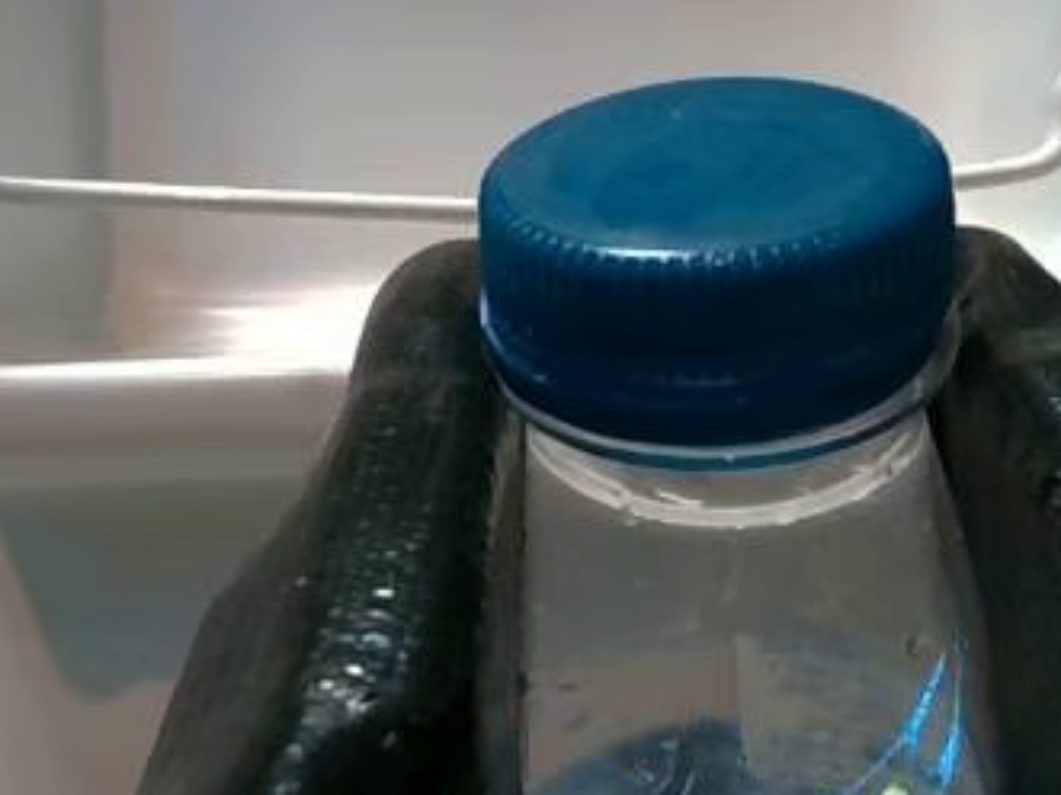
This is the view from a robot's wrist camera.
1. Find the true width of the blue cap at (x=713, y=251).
Around 1.1 inches.
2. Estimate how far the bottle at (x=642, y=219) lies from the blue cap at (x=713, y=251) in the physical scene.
Around 0.2 inches.
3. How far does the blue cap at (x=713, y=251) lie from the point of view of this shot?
Around 2.7 inches.
